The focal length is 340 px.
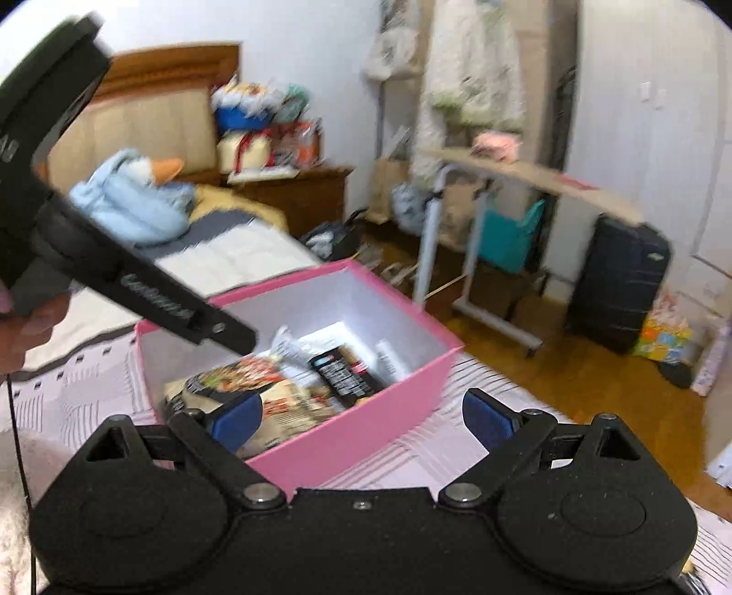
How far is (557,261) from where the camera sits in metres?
1.42

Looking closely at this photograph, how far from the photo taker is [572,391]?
1.03 metres

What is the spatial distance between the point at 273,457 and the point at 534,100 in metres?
1.74

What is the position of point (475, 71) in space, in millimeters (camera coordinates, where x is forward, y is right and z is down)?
(1019, 446, -956)

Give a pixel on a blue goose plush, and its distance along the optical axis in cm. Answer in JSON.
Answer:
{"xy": [137, 196], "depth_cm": 68.9}

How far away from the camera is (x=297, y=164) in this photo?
1.15 metres

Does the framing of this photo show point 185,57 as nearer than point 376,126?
Yes

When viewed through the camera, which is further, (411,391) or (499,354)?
(499,354)

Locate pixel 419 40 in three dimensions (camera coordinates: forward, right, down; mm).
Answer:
(1209, 277, -1313)

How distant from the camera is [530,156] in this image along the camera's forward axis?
1378 millimetres

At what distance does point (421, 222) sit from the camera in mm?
1594

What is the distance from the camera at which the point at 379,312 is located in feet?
1.44

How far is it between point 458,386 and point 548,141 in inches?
62.36

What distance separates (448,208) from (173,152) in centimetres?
113.4

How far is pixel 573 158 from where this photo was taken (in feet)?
3.78

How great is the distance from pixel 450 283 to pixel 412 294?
29.6 centimetres

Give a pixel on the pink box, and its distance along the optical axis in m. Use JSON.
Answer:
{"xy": [366, 434], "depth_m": 0.294}

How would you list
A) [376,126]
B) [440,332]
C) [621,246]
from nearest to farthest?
[440,332] < [621,246] < [376,126]

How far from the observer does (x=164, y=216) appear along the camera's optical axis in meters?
0.74
